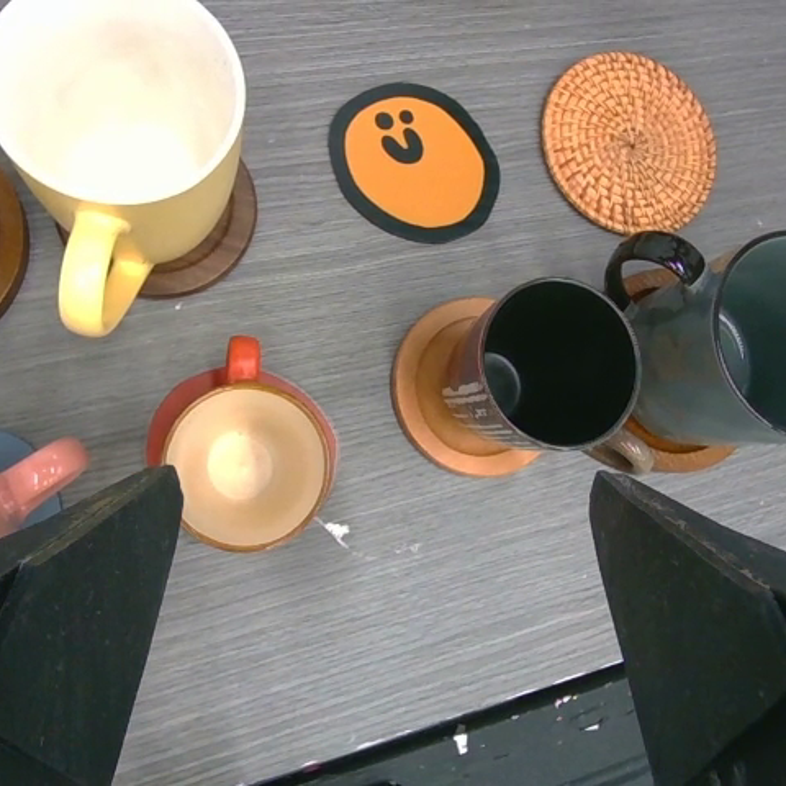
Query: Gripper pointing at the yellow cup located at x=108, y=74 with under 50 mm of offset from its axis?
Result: No
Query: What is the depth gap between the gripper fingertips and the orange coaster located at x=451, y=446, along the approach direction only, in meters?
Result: 0.118
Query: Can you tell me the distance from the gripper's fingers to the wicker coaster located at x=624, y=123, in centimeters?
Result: 32.2
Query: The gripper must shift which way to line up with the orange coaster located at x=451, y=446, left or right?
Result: right
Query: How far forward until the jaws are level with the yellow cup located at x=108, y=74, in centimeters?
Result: 17.4
